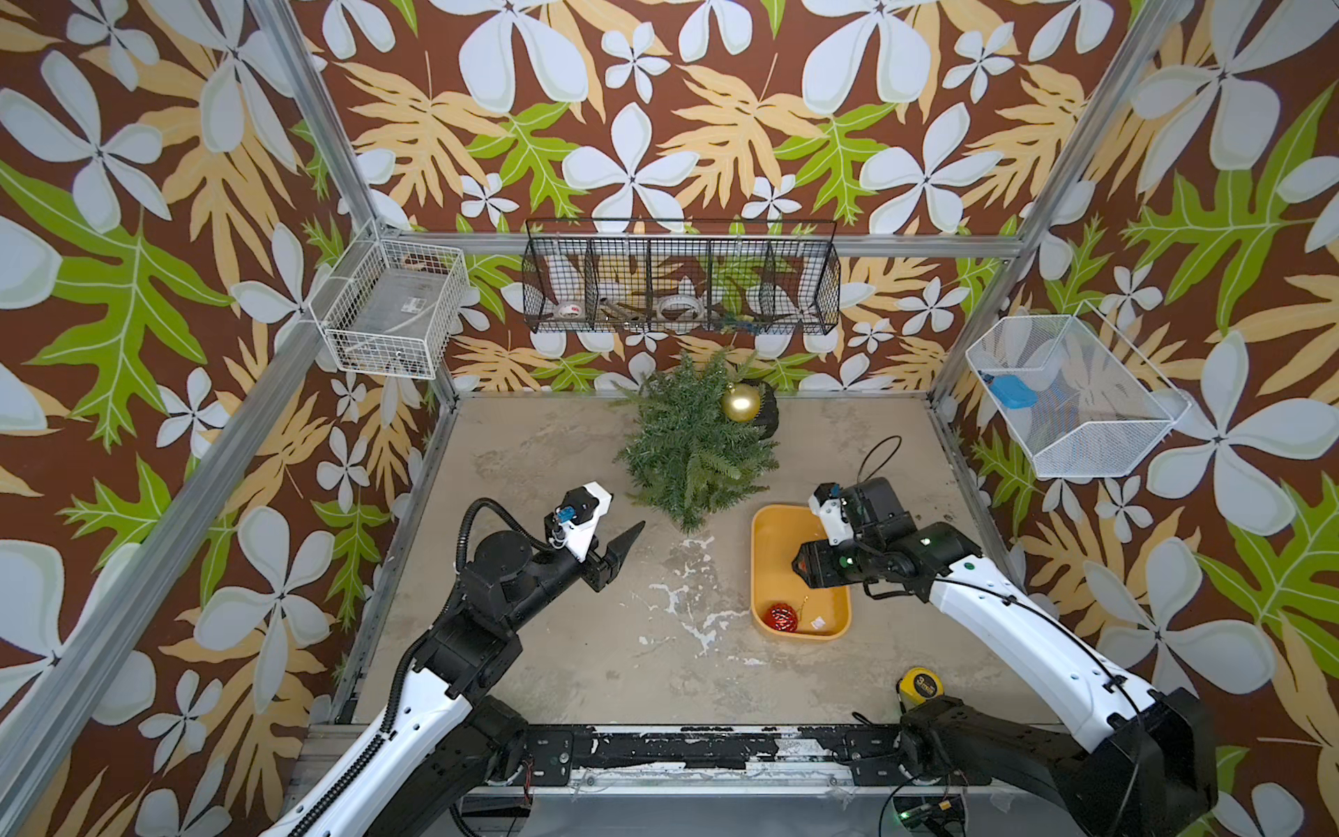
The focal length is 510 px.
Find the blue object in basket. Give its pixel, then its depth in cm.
(1010, 388), 87.7 cm
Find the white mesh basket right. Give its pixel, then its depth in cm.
(1100, 411), 79.2 cm
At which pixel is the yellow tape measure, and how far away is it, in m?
(916, 684), 0.802 m
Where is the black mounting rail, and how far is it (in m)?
(856, 752), 0.757 m
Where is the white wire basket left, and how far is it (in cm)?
(390, 307), 87.0 cm
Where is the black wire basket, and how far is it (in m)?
(747, 277), 0.991 m
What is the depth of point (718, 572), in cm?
94.8
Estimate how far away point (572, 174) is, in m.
0.86
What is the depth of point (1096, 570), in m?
0.80
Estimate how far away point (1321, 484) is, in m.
0.52
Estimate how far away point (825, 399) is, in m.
1.26
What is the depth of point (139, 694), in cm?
52.9
